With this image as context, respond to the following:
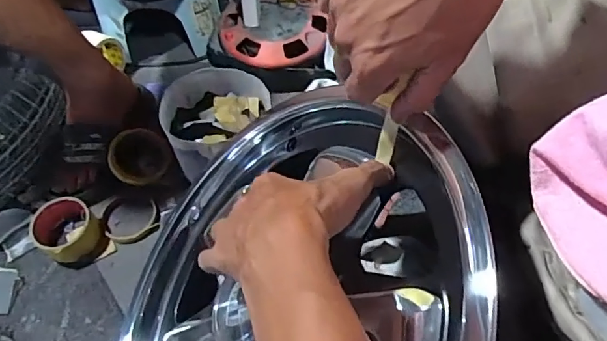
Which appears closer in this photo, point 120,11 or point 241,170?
point 241,170

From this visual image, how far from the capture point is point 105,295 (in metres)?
0.66

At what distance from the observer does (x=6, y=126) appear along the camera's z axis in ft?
2.22

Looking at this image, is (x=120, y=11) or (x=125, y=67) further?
(x=125, y=67)

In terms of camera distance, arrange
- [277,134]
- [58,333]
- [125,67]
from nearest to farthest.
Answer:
[277,134] → [58,333] → [125,67]

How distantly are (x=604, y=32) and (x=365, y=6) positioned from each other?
0.18 m

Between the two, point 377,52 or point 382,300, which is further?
point 382,300

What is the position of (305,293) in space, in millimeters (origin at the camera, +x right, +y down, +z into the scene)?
(1, 54, 204)

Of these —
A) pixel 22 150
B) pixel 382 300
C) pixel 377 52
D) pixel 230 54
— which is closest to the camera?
pixel 377 52

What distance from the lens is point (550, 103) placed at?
1.106 ft

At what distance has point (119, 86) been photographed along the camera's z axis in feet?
2.56

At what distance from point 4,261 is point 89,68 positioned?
0.32 metres

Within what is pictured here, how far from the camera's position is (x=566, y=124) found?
26.2 cm

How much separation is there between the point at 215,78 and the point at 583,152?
0.55m

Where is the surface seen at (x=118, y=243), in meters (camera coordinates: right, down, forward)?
(-0.279, 0.111, 0.709)

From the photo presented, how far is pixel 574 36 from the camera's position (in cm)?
32.5

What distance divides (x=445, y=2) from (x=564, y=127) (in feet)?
0.32

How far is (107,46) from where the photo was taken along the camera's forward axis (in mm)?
881

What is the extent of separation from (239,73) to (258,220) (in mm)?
456

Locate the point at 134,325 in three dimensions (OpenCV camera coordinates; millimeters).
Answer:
(-181, 167, 503)

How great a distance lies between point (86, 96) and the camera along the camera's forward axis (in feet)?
2.40

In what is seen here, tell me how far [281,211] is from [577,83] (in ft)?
0.76

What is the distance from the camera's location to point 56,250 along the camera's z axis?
25.79 inches
